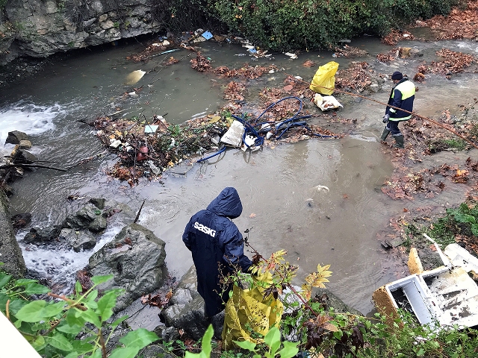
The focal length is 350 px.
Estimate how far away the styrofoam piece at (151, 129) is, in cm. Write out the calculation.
Edge pixels: (144, 128), (158, 127)
Physical size: about 32.7 cm
Size in pixels = sqrt((158 - 144)^2 + (128 - 127)^2) = 14 px
Distance = focal length * physical size / size in pixels = 350 * 32.7 / 14 = 817.5 cm
